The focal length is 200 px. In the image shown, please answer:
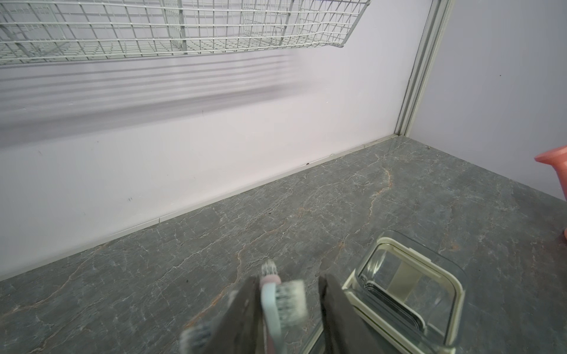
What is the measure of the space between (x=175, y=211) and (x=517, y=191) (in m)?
0.720

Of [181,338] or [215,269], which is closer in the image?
[181,338]

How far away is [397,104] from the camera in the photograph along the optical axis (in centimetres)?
64.4

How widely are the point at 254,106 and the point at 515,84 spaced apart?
60.2 centimetres

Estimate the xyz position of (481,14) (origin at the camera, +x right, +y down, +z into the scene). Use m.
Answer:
(0.469, -0.360, 0.475)

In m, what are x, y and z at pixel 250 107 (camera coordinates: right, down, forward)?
(-0.071, -0.127, 0.401)

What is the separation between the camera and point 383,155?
21.79 inches

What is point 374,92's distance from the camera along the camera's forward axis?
56.6 cm

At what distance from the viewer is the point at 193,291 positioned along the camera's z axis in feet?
0.879

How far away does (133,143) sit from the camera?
0.326 meters

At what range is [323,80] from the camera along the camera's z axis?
18.18 inches

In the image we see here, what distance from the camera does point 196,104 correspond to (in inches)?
13.77

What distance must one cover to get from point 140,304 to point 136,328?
0.087 feet

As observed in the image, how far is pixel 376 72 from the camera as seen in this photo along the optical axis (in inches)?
21.05

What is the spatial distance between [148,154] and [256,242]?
0.766 ft

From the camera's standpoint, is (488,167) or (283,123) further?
(488,167)

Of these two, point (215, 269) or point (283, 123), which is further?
point (283, 123)

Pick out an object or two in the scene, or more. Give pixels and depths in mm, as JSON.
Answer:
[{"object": "toothbrush", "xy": [284, 302], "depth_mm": 79}]
